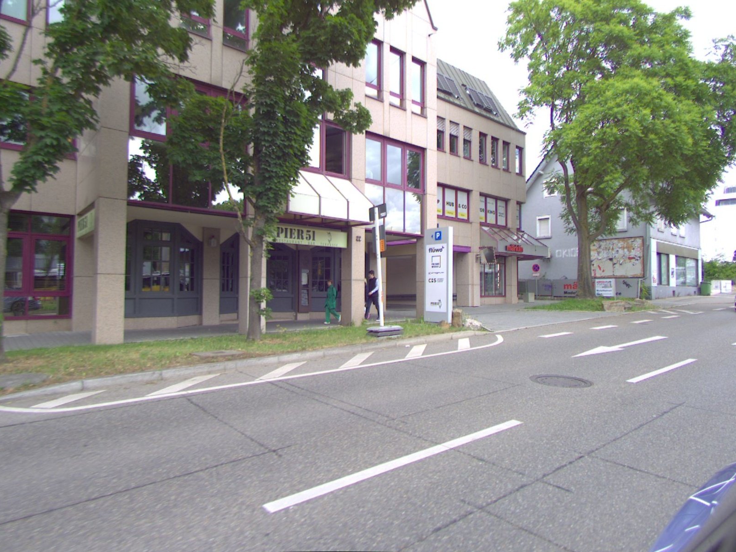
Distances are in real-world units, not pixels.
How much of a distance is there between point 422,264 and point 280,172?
902 cm

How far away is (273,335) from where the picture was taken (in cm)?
1092

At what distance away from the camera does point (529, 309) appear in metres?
21.5

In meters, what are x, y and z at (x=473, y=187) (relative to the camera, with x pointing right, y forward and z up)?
(5.63, 25.03, 4.60)

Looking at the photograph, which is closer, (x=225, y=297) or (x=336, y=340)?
(x=336, y=340)

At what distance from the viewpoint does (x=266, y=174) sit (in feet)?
32.1

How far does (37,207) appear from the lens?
1185 centimetres

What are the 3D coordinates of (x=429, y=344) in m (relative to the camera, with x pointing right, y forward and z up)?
(1.30, 9.96, -1.42)

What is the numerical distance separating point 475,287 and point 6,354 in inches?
830

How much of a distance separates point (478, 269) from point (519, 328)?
12167mm

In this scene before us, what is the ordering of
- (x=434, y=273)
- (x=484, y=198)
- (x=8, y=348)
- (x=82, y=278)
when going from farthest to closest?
(x=484, y=198) → (x=434, y=273) → (x=82, y=278) → (x=8, y=348)

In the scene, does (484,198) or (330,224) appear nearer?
(330,224)

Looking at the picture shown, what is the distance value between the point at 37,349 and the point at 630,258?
32.9 m

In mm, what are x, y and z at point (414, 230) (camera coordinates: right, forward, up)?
(1718, 17236, 1628)

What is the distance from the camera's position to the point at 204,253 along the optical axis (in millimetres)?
14874

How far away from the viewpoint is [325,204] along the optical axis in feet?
42.2

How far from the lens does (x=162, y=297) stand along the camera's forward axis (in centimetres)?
1367

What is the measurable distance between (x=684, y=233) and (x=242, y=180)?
35.1 m

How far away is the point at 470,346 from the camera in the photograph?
980 centimetres

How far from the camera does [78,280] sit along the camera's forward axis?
40.6 feet

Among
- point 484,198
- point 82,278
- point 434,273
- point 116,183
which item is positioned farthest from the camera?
point 484,198

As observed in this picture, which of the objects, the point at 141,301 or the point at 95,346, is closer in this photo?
the point at 95,346

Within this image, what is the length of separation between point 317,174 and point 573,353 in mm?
8657
